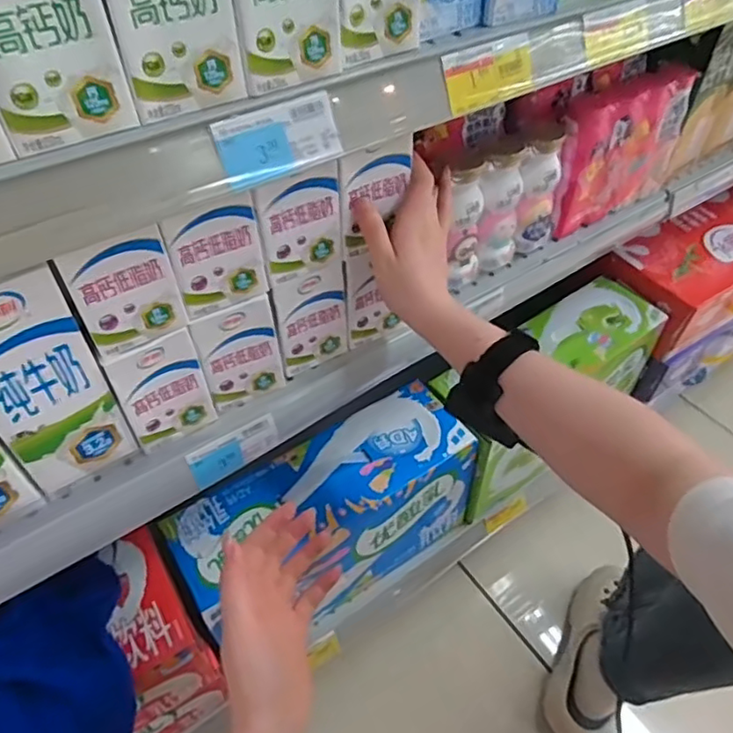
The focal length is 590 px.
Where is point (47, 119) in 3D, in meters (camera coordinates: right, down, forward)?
(-0.159, -0.123, 0.295)

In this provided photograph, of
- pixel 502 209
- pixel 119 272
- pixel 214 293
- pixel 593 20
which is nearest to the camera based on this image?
pixel 119 272

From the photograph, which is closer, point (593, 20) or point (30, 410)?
point (30, 410)

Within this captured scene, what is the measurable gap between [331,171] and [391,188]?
0.190 ft

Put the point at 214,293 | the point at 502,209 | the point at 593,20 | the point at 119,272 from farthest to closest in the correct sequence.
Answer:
the point at 502,209 → the point at 593,20 → the point at 214,293 → the point at 119,272

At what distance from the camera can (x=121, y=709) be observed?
0.479 m

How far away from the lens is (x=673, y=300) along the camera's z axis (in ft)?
2.692

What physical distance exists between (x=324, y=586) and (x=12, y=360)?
0.253 meters

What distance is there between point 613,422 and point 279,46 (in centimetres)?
30.9

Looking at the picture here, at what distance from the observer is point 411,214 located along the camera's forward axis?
0.460 metres

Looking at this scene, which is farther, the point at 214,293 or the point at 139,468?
the point at 139,468

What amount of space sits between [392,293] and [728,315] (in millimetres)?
688

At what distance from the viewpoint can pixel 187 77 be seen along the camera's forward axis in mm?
321

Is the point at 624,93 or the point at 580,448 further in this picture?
the point at 624,93

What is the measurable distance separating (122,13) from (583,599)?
3.008 ft

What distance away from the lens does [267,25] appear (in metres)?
0.328

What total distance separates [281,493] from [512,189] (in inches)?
15.44

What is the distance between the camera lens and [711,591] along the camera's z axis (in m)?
0.298

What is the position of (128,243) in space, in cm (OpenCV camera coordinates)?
(-14.8, -7.7, 37.0)

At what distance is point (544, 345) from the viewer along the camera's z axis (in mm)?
785

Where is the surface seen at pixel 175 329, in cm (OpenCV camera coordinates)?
(-13.7, -2.7, 42.6)

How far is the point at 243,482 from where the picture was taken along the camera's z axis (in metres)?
0.651

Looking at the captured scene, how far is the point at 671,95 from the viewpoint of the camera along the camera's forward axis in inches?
24.73
